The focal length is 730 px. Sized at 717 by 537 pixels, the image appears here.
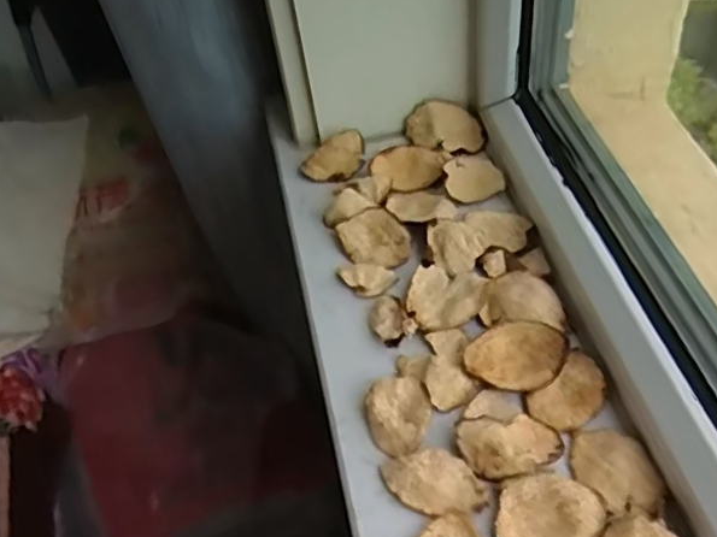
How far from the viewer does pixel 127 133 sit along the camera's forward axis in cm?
102.4

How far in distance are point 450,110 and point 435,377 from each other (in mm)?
230

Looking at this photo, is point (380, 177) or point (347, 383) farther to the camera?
point (380, 177)

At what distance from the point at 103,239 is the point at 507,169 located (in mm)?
665

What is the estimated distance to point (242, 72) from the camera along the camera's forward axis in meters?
0.67

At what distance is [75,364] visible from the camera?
3.294 feet

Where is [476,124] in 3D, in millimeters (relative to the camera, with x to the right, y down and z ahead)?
(90, -110, 558)

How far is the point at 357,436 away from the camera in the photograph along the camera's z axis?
0.41 m

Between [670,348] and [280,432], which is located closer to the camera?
[670,348]

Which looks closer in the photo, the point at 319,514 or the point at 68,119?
the point at 319,514

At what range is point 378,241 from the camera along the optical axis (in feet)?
1.64

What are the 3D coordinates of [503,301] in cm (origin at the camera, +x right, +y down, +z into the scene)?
(8.9, 2.0, 45.0)

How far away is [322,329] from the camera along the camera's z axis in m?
0.47

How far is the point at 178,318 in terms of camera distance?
3.401 feet

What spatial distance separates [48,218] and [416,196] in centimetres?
62.8

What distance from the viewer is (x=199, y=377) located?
3.296ft

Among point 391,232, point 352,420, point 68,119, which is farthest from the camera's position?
point 68,119

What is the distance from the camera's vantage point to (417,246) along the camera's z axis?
0.49 m

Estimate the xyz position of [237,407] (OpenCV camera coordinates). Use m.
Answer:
(-0.157, 0.182, 0.957)

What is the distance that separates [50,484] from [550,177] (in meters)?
0.72

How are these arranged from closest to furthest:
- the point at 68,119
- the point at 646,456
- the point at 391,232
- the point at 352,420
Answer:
the point at 646,456
the point at 352,420
the point at 391,232
the point at 68,119

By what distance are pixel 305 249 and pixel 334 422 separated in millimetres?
138

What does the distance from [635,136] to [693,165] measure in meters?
0.05
